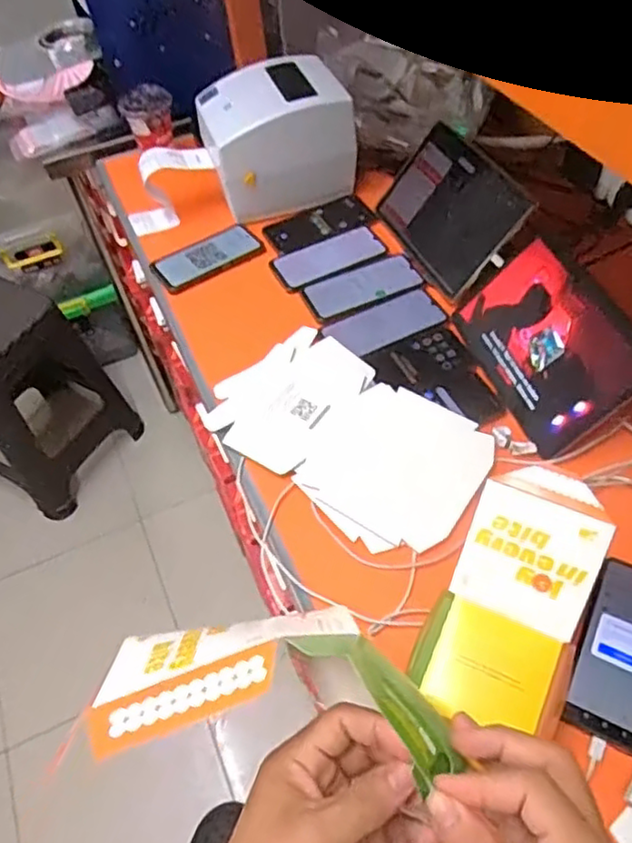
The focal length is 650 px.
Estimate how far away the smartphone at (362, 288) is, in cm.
93.6
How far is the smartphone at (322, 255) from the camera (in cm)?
99.0
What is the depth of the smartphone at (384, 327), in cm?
88.4
